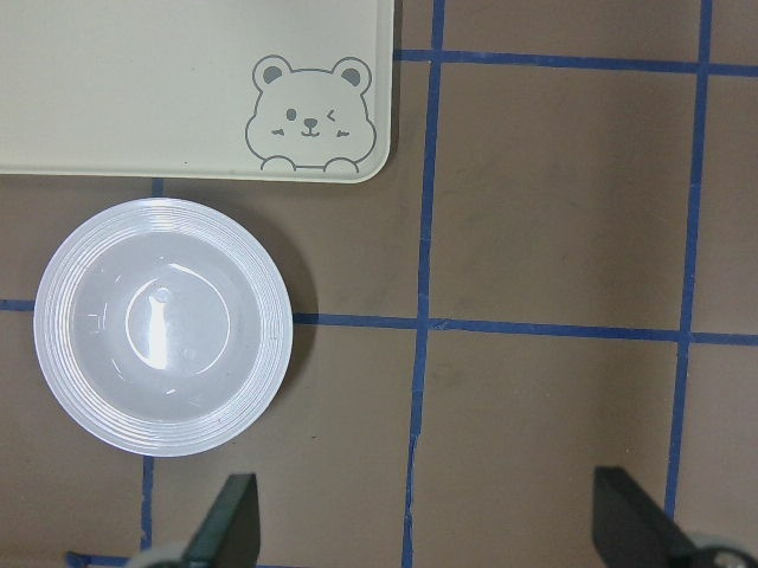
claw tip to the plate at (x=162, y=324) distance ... 39.8 cm.
